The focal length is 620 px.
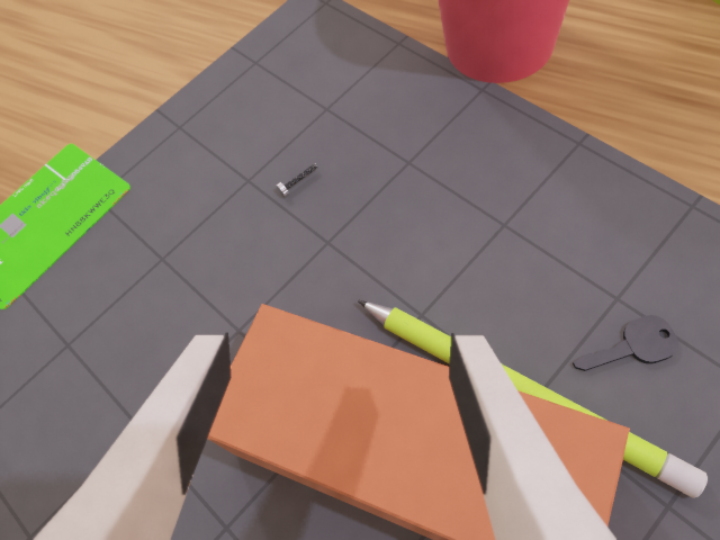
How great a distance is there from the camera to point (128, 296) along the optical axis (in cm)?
29.1

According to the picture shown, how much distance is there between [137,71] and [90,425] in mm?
206

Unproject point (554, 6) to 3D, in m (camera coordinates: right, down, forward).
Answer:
(0.087, -0.118, 0.277)

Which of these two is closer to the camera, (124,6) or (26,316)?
(26,316)

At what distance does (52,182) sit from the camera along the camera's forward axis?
1.079 feet

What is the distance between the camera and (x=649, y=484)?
22.3 centimetres

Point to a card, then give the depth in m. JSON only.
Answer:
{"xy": [52, 216], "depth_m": 0.318}

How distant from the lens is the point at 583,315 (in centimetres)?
25.5

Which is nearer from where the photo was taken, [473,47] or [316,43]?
[473,47]

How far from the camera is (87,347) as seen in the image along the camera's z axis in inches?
11.09

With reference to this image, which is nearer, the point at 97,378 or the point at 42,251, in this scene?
the point at 97,378

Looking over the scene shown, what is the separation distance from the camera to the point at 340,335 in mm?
220

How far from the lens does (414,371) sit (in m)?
0.21

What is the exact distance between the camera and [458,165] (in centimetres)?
29.8

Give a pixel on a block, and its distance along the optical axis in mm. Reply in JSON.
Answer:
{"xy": [384, 428], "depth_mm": 203}

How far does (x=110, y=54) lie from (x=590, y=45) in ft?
0.90

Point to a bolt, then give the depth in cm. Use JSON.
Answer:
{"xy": [295, 180], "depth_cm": 30.2}

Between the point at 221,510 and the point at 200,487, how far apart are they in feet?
0.04

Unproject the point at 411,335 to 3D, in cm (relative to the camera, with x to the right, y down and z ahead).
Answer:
(2.1, 2.7, 25.3)

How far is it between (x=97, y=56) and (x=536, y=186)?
26.9 centimetres

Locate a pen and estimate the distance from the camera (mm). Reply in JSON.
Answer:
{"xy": [636, 447], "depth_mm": 220}

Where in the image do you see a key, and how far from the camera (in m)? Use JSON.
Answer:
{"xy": [637, 344], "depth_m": 0.244}
